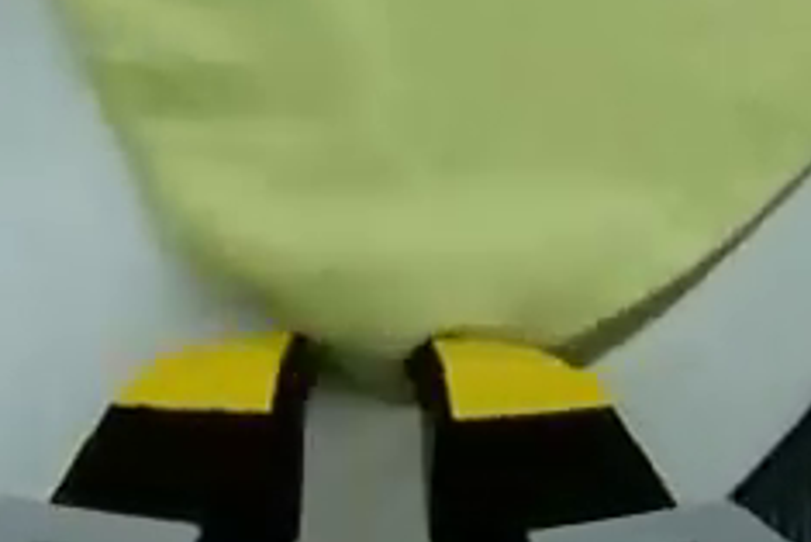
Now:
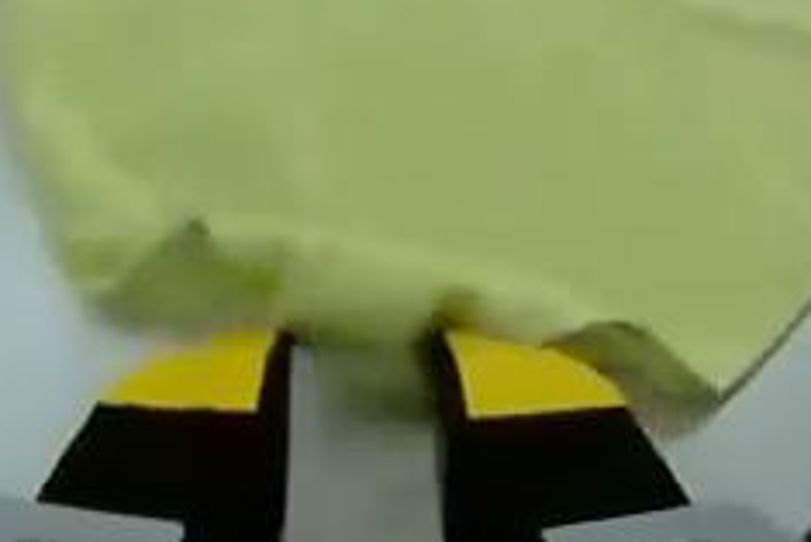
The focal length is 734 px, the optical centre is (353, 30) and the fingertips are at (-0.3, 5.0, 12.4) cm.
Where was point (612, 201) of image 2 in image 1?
[640, 36]
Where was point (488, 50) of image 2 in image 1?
out of view
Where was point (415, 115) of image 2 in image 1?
out of view
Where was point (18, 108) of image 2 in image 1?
out of view
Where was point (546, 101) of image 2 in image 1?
out of view
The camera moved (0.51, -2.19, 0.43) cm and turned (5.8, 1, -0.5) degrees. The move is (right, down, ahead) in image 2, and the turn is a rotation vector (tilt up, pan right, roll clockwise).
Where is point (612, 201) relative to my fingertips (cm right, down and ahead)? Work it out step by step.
Match in image 1: (640, 36)
Lens distortion: too large to triangulate
Depth ≈ 17.0 cm
Right of the camera ≈ 6.4 cm
Down from the camera ≈ 4.2 cm
Offset = (right, down, depth) - fingertips = (6.4, 4.2, 17.0) - (-0.3, 5.0, 12.4) = (6.7, -0.8, 4.6) cm
Would the fingertips close on that exact spot? no
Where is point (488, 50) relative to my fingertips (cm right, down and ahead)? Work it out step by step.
Match in image 1: out of view, so can't triangulate
Depth ≈ 19.6 cm
Right of the camera = (x - centre x) × depth / focal length = (488 - 353) × 19.6 / 734 = 3.6 cm
Down from the camera = (y - centre y) × depth / focal length = (50 - 30) × 19.6 / 734 = 0.5 cm
Offset = (right, down, depth) - fingertips = (3.6, 0.5, 19.6) - (-0.3, 5.0, 12.4) = (3.9, -4.5, 7.2) cm
Would the fingertips close on that exact spot? no
